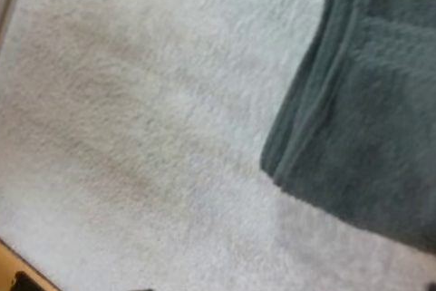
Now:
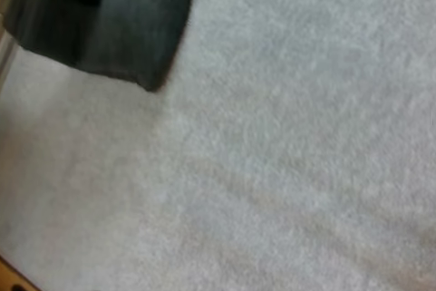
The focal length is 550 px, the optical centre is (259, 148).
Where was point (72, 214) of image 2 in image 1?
[73, 198]
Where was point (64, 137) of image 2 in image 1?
[60, 116]
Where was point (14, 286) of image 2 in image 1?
[17, 274]
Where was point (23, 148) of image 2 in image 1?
[19, 128]
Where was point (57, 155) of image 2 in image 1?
[54, 135]
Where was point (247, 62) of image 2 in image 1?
[251, 29]
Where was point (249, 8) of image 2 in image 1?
out of view
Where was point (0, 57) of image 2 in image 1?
out of view
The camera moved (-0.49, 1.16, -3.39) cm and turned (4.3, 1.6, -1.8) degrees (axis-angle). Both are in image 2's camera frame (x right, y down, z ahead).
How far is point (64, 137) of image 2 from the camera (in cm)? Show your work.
In image 1: (60, 116)
Lens distortion: small
With the camera's turn undone = (60, 116) rotated by (-4.3, -1.6, 1.8) degrees = (43, 151)
Shift in x = 43 - 64 = -21 px
Pixels from centre = 43 - 259 = -216 px
Depth = (focal length × move right - pixels from centre × move ahead) / shift = (550 × (-0.49) - (-216) × (-3.39)) / (-21) = (-269.5 - 732.24) / (-21) = -1001.74 / (-21) = 47.7 cm
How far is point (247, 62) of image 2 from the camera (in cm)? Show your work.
In image 1: (251, 29)
Lens distortion: small
With the camera's turn undone = (251, 29) rotated by (-4.3, -1.6, 1.8) degrees = (239, 71)
Shift in y = 71 - 62 = 9 px, too small to triangulate
Depth ≈ 39.0 cm
